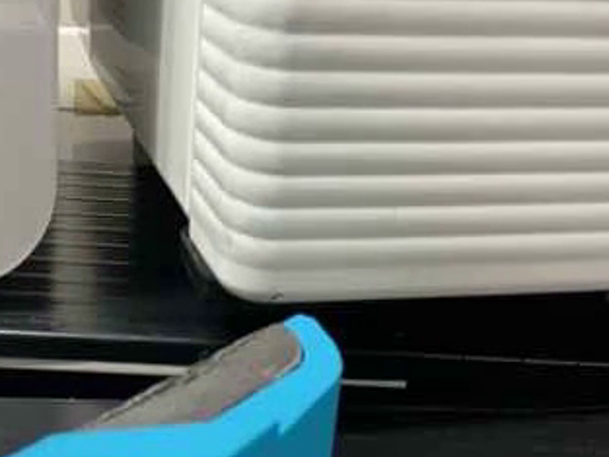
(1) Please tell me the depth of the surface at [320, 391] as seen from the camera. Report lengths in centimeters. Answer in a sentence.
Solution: The surface at [320, 391] is at a depth of 13 centimeters.
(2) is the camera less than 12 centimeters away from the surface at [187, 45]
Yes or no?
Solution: no
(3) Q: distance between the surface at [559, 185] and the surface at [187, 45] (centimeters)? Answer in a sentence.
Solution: The Euclidean distance from the surface at [559, 185] to the surface at [187, 45] measures 12 centimeters.
